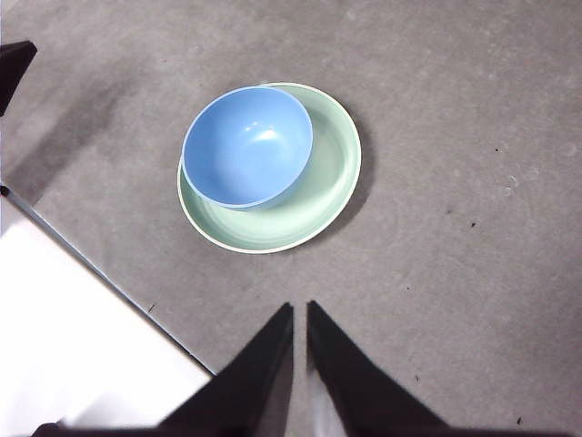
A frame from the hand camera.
- Depth to the plate located at x=322, y=182, please.
- approximately 43.1 centimeters
- Depth to the bowl located at x=248, y=145, please.
- approximately 46.0 centimeters
- Depth to the spot at x=474, y=155, please.
- approximately 41.3 centimeters
- Depth to the spot at x=416, y=188, please.
- approximately 41.2 centimeters
- Depth to the spot at x=98, y=286, please.
- approximately 45.4 centimeters
- Depth to the spot at x=309, y=76, please.
- approximately 49.6 centimeters
- what depth is the spot at x=378, y=198 at
- approximately 41.7 centimeters
- Compute the depth of the spot at x=390, y=156 in camera coordinates.
- approximately 43.2 centimeters
